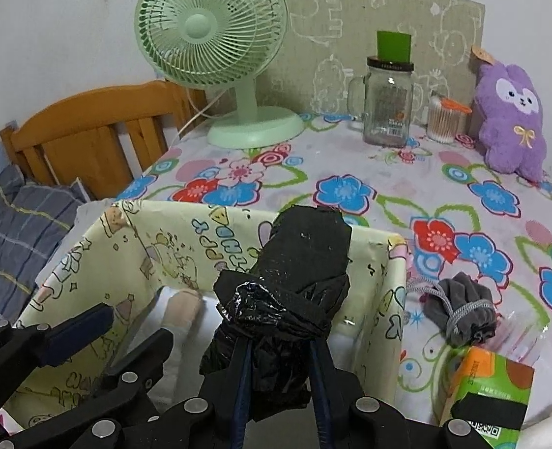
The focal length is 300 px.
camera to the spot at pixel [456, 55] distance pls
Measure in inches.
16.8 inches.

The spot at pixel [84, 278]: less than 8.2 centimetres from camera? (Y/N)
N.

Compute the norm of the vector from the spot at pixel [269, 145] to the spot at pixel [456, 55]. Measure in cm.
39.7 centimetres.

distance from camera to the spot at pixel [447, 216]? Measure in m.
0.310 metres.

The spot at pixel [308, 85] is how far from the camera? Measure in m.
0.564 metres.

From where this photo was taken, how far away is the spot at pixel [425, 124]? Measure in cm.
52.9 centimetres.

